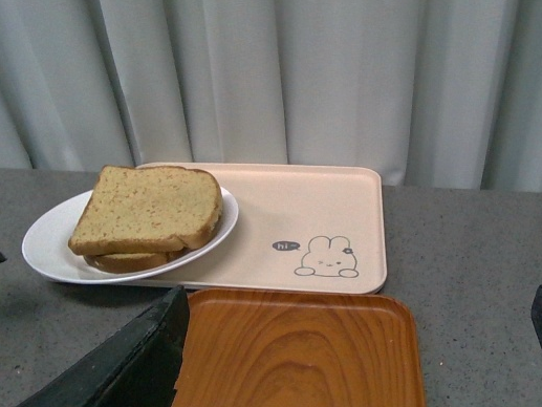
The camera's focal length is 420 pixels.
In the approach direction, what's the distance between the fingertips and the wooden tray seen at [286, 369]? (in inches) 6.2 in
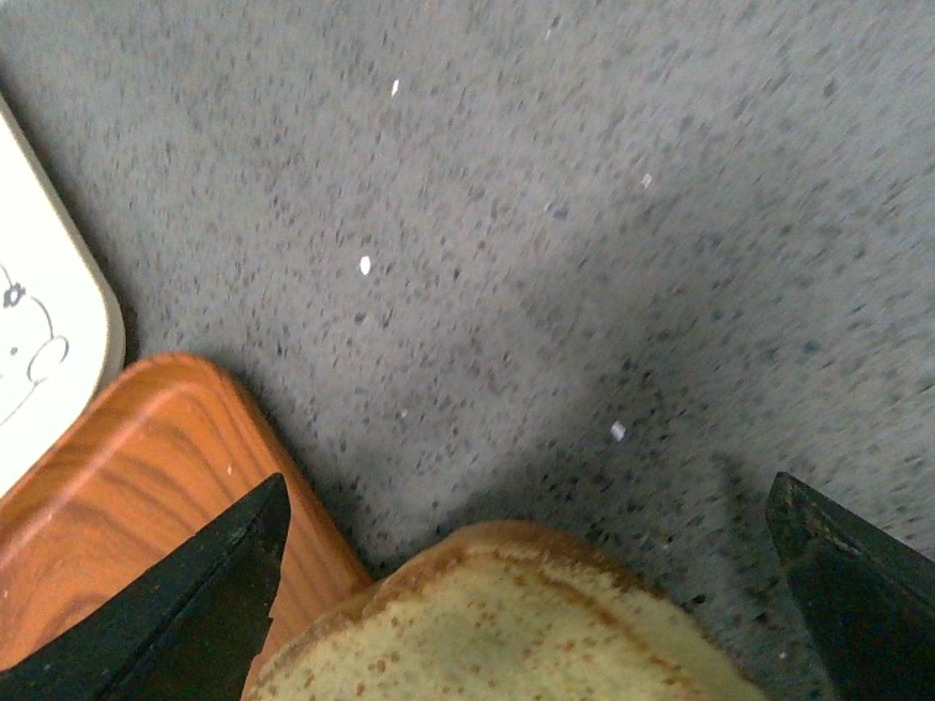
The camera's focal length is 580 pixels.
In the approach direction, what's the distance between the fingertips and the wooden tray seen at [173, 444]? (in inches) 2.4 in
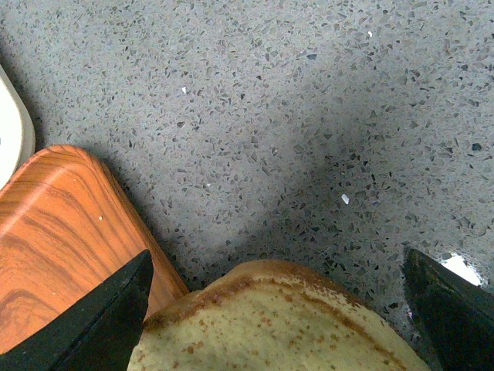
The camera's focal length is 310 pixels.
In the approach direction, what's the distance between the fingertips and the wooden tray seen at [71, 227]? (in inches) 1.6 in
